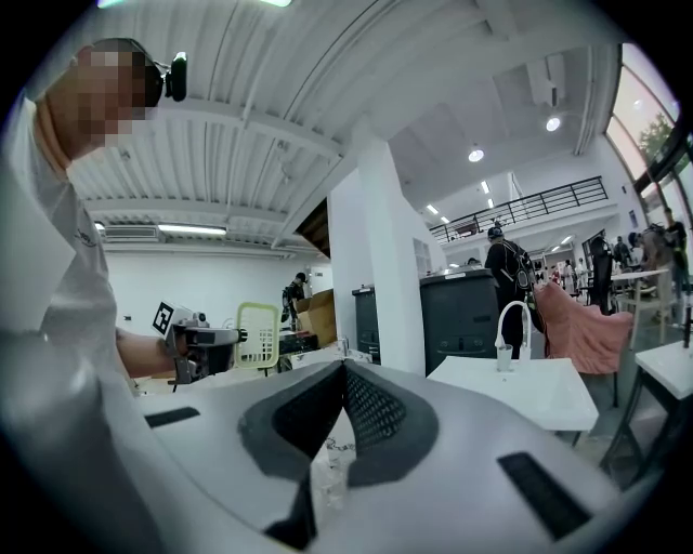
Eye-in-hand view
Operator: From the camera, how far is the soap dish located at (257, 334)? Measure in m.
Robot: 0.280 metres
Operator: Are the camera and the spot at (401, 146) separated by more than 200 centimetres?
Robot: yes
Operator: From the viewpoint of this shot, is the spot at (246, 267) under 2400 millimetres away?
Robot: no
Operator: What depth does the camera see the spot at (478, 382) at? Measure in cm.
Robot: 50.3 centimetres
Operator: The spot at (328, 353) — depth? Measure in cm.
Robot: 128.3 centimetres
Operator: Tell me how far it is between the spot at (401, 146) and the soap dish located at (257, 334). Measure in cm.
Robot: 448.4 centimetres
